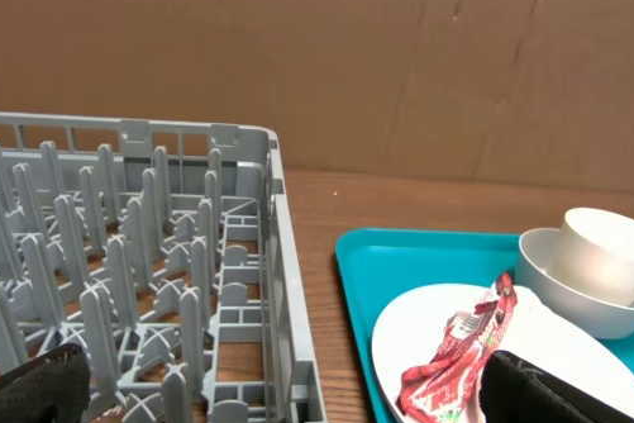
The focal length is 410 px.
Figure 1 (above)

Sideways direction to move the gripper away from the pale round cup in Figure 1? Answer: left
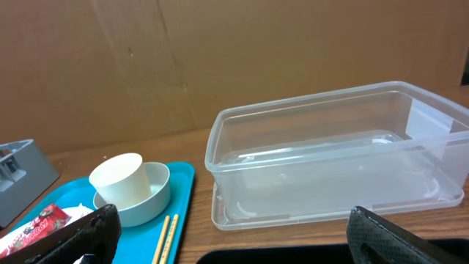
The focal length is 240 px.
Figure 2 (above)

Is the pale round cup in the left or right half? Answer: left
